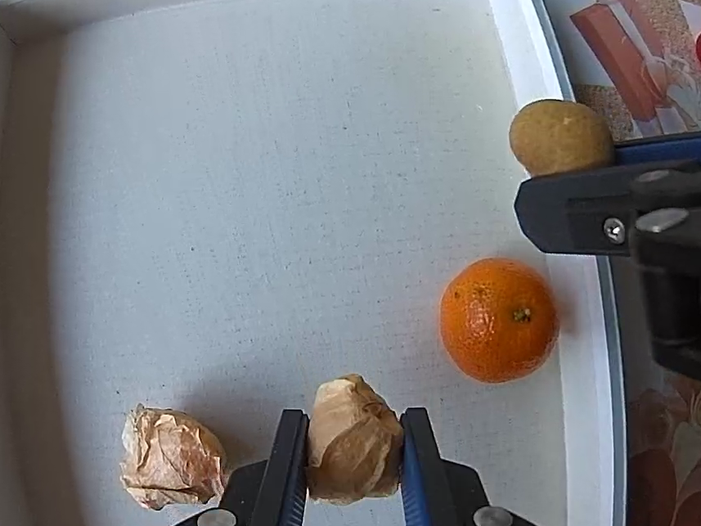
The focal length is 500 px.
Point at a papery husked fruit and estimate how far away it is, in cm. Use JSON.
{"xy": [354, 440], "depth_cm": 10.0}
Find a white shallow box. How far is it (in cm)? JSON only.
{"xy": [232, 199], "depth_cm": 15.7}
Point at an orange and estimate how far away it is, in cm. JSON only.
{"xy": [498, 318], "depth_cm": 13.4}
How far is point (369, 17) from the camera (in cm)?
16.6
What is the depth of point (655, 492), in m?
0.166
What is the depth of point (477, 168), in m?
0.165
